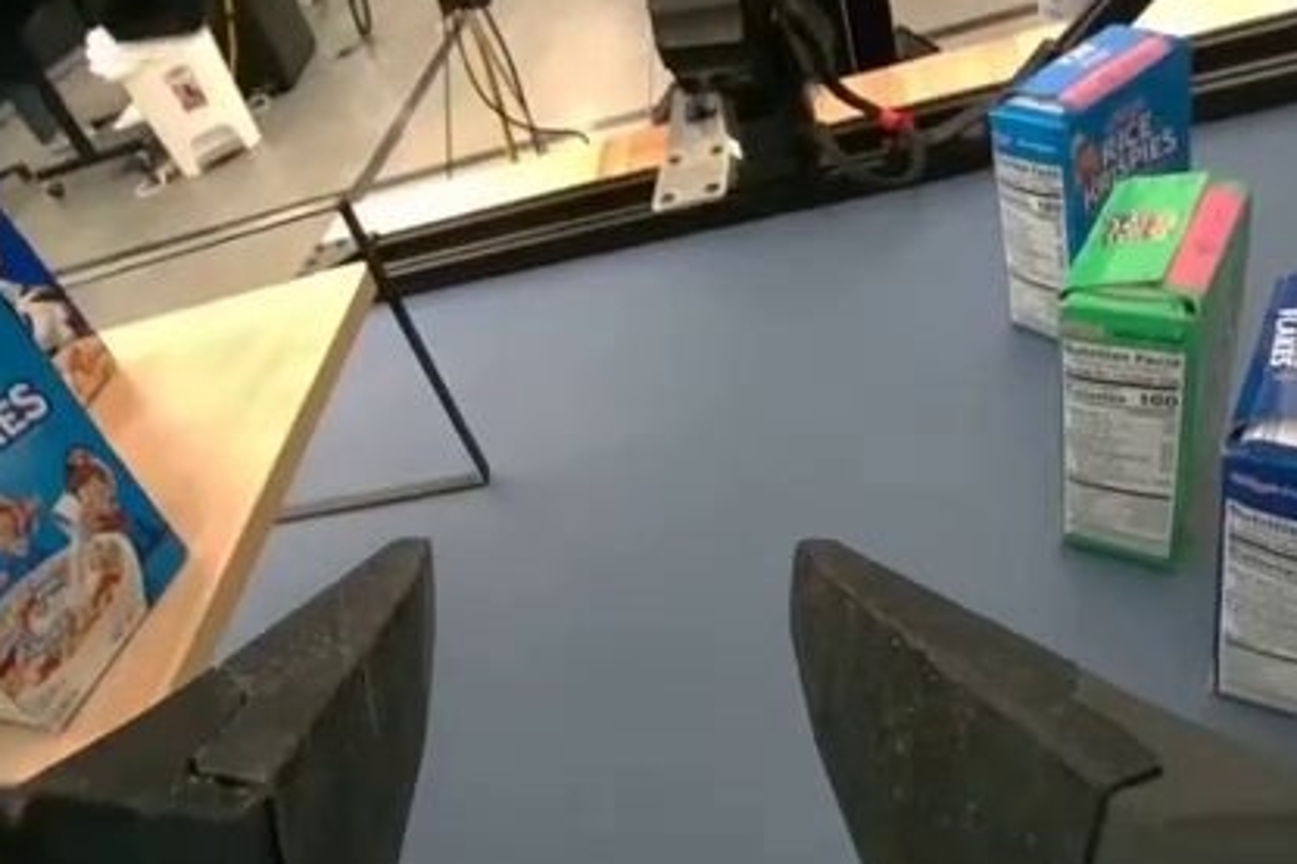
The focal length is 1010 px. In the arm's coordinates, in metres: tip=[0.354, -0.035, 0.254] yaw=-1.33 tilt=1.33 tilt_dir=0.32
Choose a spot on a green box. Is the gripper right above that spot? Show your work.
Green box: pixel (1155, 272)
Going straight down, the gripper lands: below the image
Error right in the image ≈ 0.153 m
Error up in the image ≈ 0.197 m
Image right, in the arm's axes = (cos(yaw), sin(yaw)) = (cos(-1.33), sin(-1.33)) = (0.238, -0.971)
Image up, in the arm's axes = (-sin(yaw), cos(yaw)) = (0.971, 0.238)
Move = error right × image right + error up × image up = 0.153 × (0.238, -0.971) + 0.197 × (0.971, 0.238) = (0.228, -0.102) m
Goal = tip + move = (0.354, -0.035) + (0.228, -0.102) = (0.582, -0.137) m
Distance to move = √(0.228² + (-0.102)²) = 0.250 m
Lined up (within 0.02 m)? 0.250 ≥ 0.02, so no
